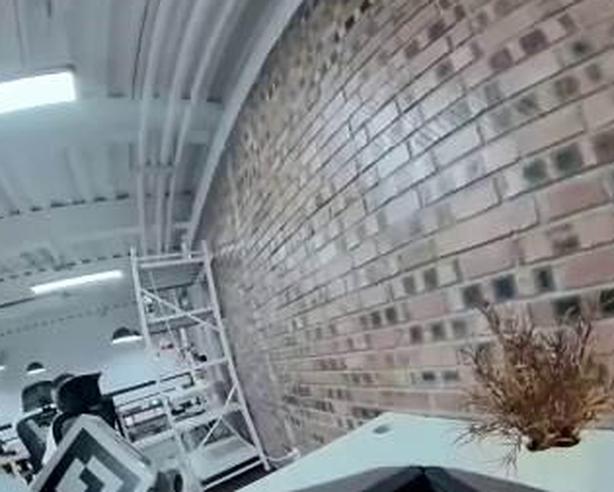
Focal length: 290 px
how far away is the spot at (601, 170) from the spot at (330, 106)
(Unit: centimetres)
81.8
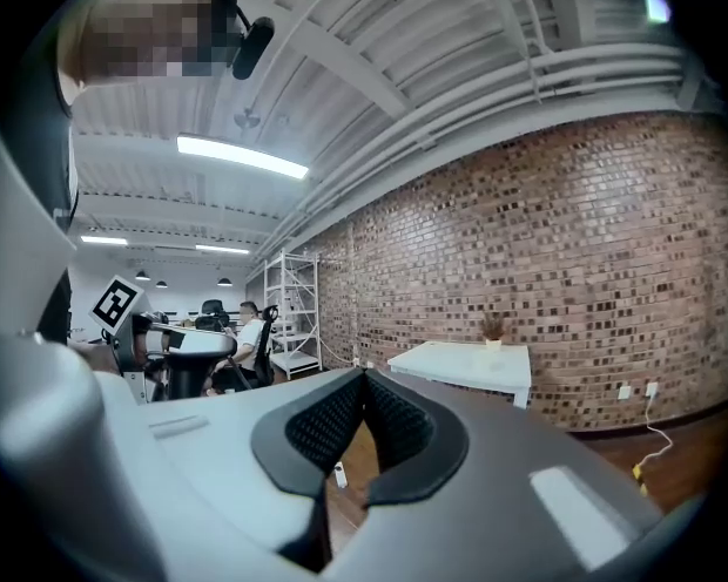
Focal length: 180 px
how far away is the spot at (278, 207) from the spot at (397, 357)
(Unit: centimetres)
339.5
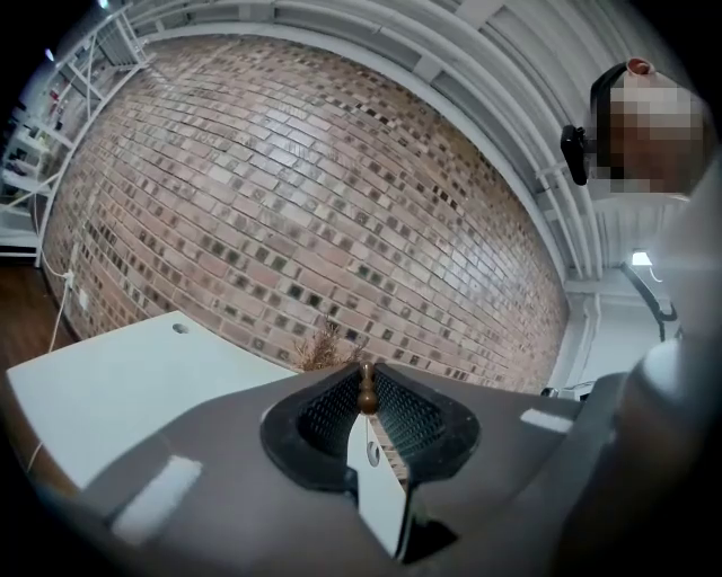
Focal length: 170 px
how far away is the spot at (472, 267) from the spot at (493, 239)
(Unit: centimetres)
29.1
